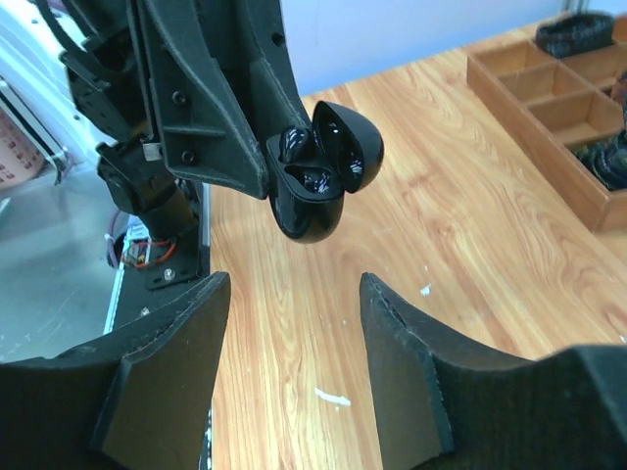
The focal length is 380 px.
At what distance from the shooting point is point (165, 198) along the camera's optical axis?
1.512ft

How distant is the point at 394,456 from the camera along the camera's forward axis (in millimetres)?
92

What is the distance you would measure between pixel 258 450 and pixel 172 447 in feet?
0.84

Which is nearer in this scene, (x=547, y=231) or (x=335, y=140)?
(x=335, y=140)

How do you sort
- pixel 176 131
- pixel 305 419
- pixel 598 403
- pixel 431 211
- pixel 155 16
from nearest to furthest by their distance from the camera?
pixel 598 403
pixel 155 16
pixel 176 131
pixel 305 419
pixel 431 211

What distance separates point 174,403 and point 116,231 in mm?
537

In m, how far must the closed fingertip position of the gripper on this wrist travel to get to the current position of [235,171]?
0.06

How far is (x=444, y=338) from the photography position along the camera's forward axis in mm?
85

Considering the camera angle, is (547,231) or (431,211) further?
(431,211)

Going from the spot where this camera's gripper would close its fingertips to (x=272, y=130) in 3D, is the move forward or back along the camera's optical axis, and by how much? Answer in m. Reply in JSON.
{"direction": "forward", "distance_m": 0.043}

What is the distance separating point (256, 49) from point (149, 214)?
329 millimetres

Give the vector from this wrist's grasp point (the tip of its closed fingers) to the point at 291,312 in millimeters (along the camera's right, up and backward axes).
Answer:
(-13, -64, -247)

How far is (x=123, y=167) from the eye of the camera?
40.1 cm

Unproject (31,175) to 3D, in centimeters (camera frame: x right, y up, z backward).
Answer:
(-54.7, 11.1, -74.0)

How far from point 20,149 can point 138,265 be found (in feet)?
1.45

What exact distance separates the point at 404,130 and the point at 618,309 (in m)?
0.35

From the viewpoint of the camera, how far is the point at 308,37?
677mm

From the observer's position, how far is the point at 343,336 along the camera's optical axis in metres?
0.36

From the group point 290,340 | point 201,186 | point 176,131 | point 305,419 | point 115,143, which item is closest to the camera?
point 176,131

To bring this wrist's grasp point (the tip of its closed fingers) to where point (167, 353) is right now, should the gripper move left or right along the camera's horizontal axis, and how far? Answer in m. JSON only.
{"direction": "left", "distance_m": 0.025}

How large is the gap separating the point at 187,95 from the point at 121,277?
0.37m

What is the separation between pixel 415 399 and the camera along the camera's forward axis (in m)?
0.07

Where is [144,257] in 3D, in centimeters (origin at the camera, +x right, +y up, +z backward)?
(-22.0, -3.3, -50.3)

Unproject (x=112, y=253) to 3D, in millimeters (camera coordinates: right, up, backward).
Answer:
(-275, -29, -525)

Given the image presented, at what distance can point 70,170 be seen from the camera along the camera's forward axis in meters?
0.73

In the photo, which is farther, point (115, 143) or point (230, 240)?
point (230, 240)

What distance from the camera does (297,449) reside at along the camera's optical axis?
30.5cm
